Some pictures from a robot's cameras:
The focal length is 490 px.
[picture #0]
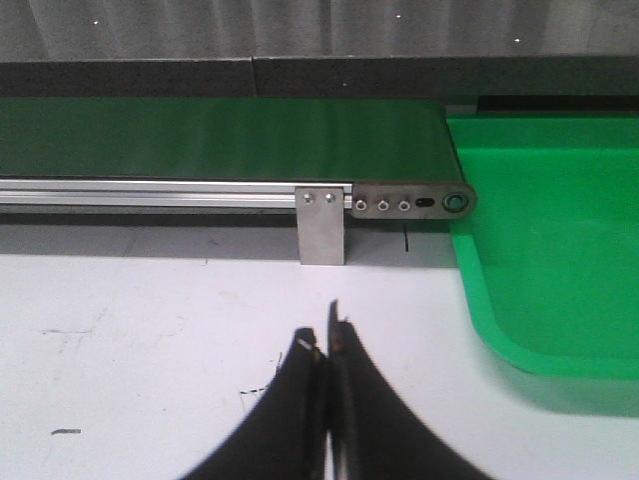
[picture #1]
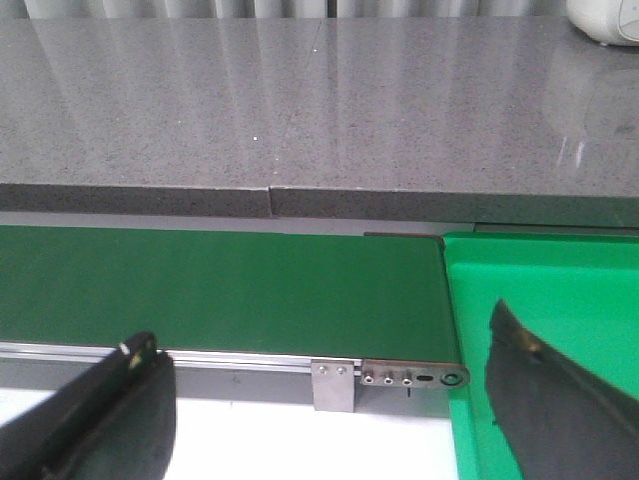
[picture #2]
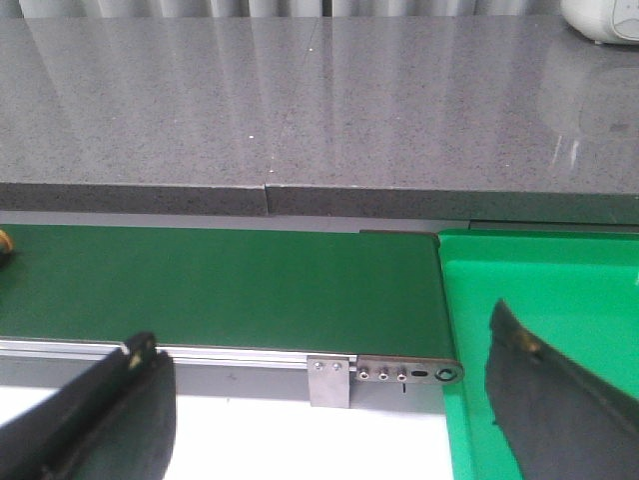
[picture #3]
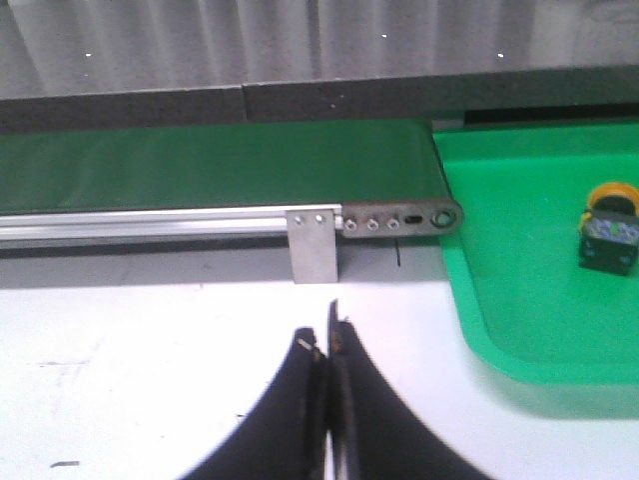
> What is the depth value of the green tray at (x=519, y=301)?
~342 millimetres.
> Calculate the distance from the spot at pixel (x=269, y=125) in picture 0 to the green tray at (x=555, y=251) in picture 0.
~243 millimetres.
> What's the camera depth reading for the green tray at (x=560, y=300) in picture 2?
~511 millimetres.
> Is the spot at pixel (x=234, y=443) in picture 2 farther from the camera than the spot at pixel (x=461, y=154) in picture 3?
No.
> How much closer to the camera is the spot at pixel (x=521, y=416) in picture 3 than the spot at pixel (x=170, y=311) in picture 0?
66 millimetres.
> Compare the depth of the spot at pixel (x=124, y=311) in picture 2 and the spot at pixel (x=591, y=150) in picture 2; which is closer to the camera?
The spot at pixel (x=124, y=311) in picture 2.
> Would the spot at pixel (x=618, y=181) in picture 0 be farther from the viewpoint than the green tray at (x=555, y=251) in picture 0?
Yes.
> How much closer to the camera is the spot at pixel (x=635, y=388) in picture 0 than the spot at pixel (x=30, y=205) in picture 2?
294 millimetres.
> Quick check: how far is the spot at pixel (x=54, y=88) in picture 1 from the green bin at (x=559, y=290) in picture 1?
~758 millimetres.
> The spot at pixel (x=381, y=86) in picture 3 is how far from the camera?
~486 millimetres.
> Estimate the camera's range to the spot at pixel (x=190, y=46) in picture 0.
~527 millimetres.
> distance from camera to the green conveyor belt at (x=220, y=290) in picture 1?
~442 millimetres.
